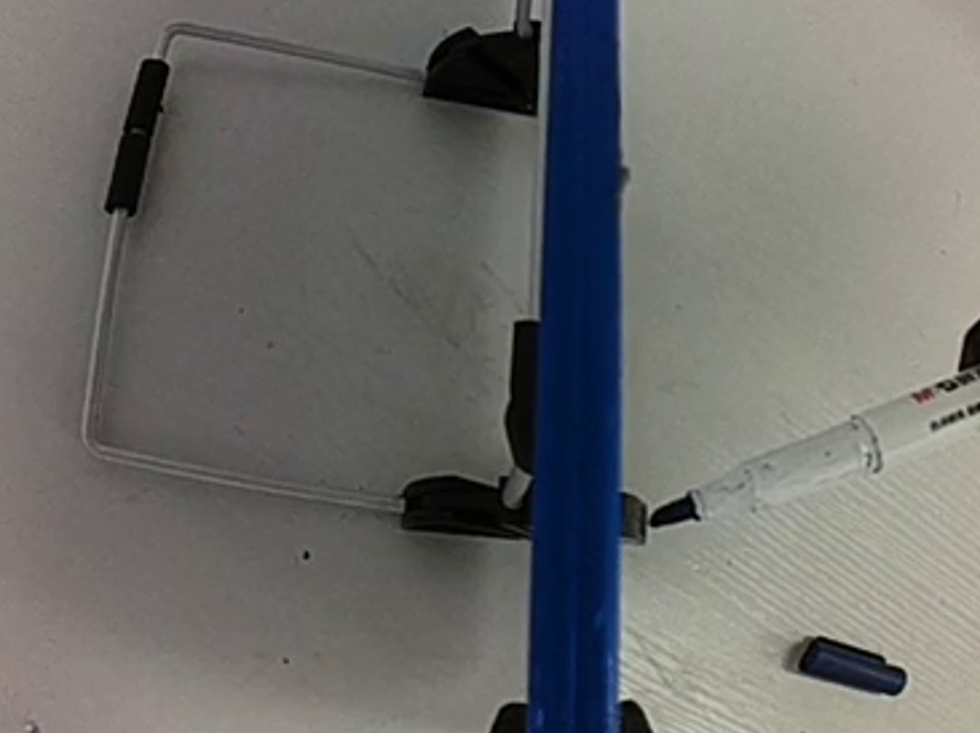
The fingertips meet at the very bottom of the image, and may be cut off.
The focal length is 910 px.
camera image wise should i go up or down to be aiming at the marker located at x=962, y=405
up
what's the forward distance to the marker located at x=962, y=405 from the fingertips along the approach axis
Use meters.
0.049
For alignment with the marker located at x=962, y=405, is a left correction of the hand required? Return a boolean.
false
